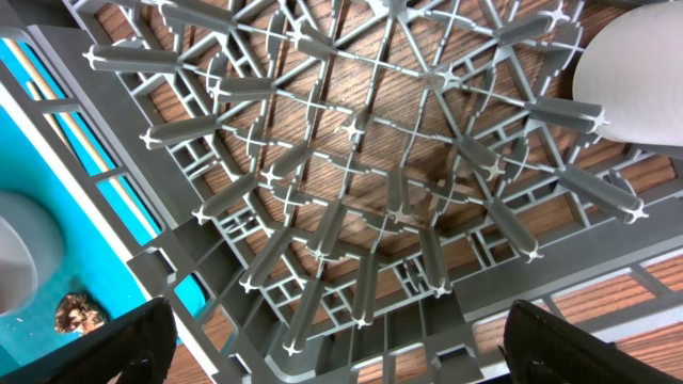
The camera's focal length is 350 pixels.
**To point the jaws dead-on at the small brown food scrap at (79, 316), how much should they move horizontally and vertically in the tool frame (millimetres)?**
Left by 259 mm, down by 185 mm

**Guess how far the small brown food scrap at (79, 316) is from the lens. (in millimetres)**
341 mm

